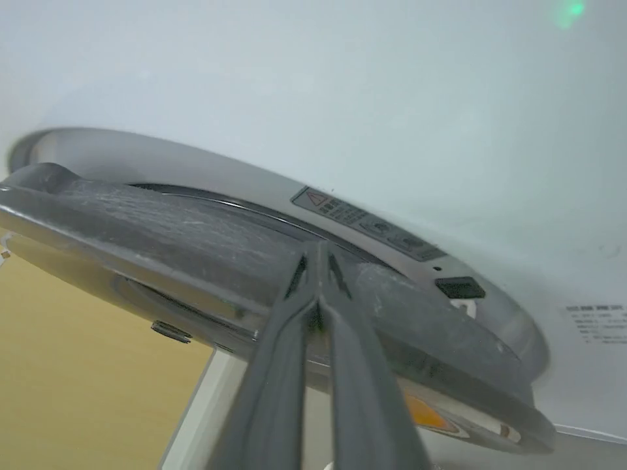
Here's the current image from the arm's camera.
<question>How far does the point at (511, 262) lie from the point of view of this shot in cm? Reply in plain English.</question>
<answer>It's 12.8 cm away.</answer>
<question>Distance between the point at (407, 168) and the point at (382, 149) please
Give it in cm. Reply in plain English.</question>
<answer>1.1 cm</answer>
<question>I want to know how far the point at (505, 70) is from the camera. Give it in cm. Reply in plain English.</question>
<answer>6.9 cm or so.</answer>
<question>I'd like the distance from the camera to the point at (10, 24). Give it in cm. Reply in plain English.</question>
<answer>I'd estimate 10.1 cm.</answer>
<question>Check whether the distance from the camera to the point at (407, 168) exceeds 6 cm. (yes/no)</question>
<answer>Yes.</answer>
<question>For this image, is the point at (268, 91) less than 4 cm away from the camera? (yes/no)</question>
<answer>No.</answer>
